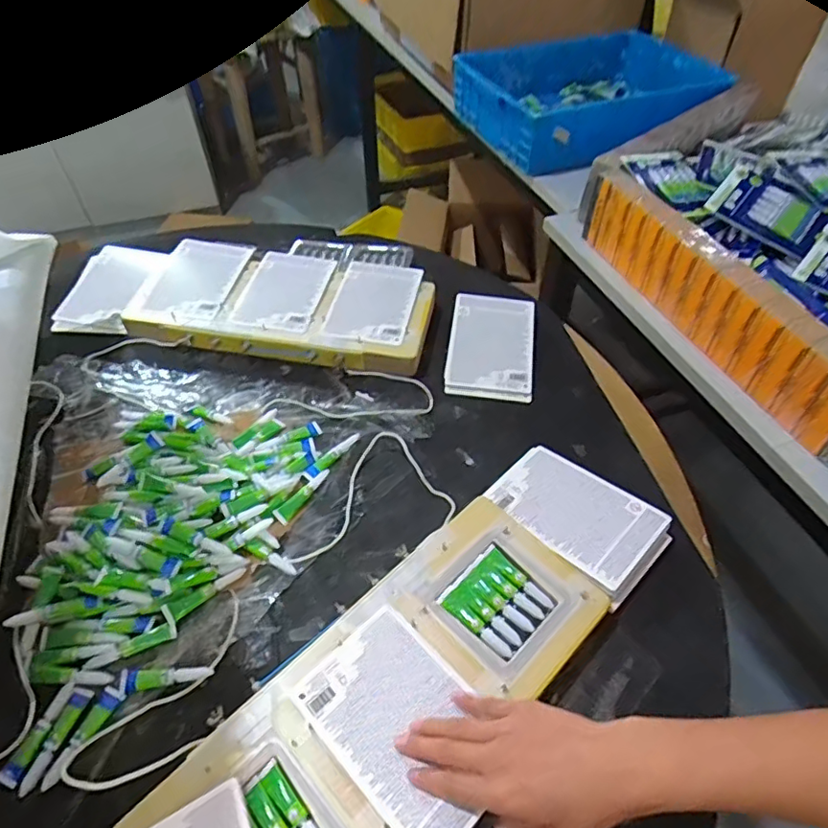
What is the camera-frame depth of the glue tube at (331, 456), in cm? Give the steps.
Opposite edges: (307, 479), (357, 433)
Real size across the view ≈ 8.1 cm
Apparent size = √((357 - 307)² + (479 - 433)²) = 68 px
Focal length ≈ 570 px
Distance = focal length · real size / apparent size = 570 · 8.1 / 68 = 67.9 cm
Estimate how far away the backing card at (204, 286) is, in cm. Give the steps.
Opposite edges: (141, 310), (254, 250)
Real size across the view ≈ 19.2 cm
Apparent size = √((254 - 141)² + (310 - 250)²) = 128 px
Distance = focal length · real size / apparent size = 570 · 19.2 / 128 = 85.5 cm
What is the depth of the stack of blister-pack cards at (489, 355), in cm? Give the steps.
Opposite edges: (491, 296), (491, 400)
Real size across the view ≈ 14.7 cm
Apparent size = 400 - 296 = 104 px
Distance = focal length · real size / apparent size = 570 · 14.7 / 104 = 80.6 cm
